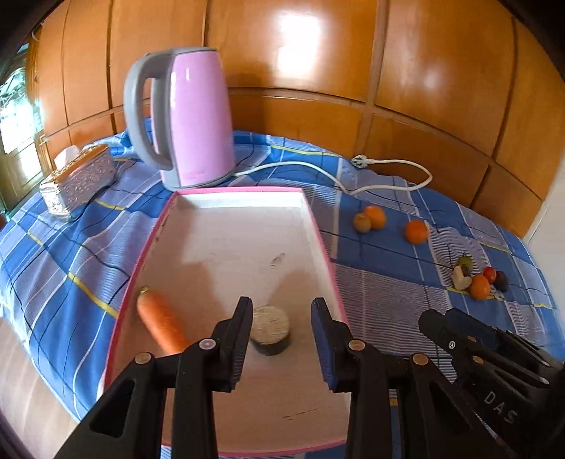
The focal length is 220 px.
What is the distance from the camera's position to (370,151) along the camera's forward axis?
43.9 cm

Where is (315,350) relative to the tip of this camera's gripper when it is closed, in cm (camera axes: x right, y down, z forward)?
(3.0, 5.3, 3.6)

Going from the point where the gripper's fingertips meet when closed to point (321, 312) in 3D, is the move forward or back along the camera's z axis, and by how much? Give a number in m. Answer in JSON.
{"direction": "back", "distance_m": 0.029}

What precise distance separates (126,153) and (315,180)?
55.7 cm

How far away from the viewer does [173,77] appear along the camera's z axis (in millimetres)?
202

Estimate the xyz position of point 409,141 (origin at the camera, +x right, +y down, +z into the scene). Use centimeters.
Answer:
(29.9, -24.2, 39.3)

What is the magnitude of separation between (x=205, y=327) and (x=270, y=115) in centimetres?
45.2

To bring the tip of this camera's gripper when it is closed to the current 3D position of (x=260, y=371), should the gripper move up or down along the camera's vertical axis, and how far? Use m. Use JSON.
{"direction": "down", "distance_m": 0.064}

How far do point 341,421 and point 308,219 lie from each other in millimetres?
219

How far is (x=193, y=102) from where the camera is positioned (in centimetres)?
24.1

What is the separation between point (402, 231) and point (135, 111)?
418mm

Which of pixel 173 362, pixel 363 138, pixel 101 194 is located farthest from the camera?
pixel 363 138

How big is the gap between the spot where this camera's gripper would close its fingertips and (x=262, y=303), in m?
0.071

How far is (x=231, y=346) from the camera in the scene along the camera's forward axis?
0.080 meters

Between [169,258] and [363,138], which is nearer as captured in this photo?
[169,258]

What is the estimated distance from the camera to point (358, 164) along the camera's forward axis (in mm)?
450

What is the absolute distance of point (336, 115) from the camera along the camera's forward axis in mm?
404

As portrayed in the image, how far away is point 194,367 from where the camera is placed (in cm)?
6.5

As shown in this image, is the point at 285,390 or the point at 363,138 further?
the point at 363,138

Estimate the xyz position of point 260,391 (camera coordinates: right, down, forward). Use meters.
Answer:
(-0.015, 0.111, 0.138)

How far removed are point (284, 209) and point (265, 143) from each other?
239mm

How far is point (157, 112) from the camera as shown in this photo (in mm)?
229

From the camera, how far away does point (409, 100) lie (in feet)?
1.084

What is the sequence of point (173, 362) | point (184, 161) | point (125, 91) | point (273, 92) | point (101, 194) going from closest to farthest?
point (173, 362) → point (125, 91) → point (184, 161) → point (101, 194) → point (273, 92)

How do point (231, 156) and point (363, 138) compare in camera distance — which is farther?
point (363, 138)

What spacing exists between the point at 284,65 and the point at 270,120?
0.451 feet

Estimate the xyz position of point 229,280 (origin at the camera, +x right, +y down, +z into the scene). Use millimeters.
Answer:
(-52, 35, 213)
